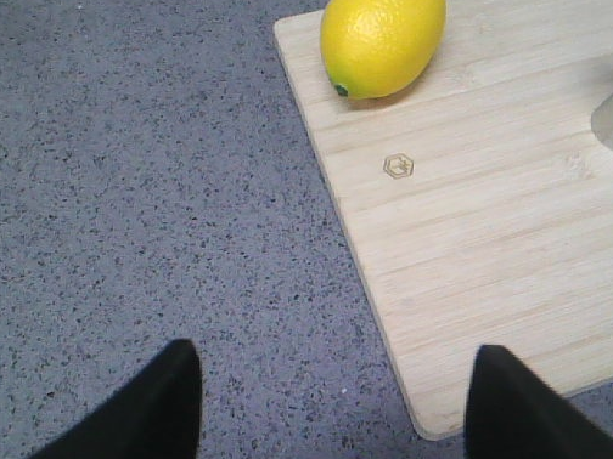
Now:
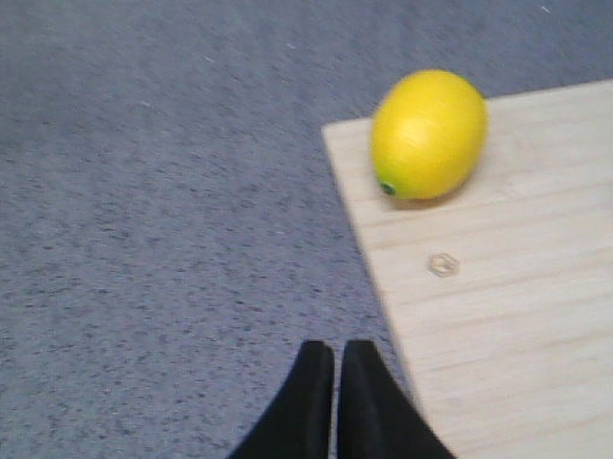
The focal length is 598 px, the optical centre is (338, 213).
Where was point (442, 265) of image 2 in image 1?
[398, 166]
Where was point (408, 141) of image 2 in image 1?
[360, 37]
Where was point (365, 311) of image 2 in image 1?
[322, 218]
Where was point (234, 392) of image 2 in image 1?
[193, 309]
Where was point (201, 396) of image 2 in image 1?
[160, 315]
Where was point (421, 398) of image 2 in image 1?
[377, 303]
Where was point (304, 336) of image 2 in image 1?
[261, 249]
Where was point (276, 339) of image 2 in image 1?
[234, 253]
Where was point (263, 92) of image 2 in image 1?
out of view
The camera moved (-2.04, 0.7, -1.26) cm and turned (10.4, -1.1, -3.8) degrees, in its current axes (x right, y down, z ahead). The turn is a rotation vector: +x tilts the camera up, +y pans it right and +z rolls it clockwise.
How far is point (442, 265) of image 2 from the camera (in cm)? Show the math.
Match in image 1: (398, 166)
Lens distortion: small
Without the rotation = (398, 166) rotated by (-10.4, 1.1, 3.8) degrees = (409, 279)
Parallax in x = 409 − 442 = -33 px
Pixels from centre = 409 − 338 = 71 px
Depth = (focal length × move right − pixels from centre × move ahead) ÷ parallax = (598 × (-2.04) − 71 × (-1.26)) ÷ (-33) = (-1219.92 − (-89.46)) ÷ (-33) = -1130.46 ÷ (-33) = 34.3 cm
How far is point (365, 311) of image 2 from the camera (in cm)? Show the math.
Match in image 1: (322, 218)
Lens distortion: small
Without the rotation = (322, 218) rotated by (-10.4, 1.1, 3.8) degrees = (329, 327)
Parallax in x = 329 − 365 = -36 px
Pixels from centre = 329 − 338 = -9 px
Depth = (focal length × move right − pixels from centre × move ahead) ÷ parallax = (598 × (-2.04) − (-9) × (-1.26)) ÷ (-36) = (-1219.92 − 11.34) ÷ (-36) = -1231.26 ÷ (-36) = 34.2 cm
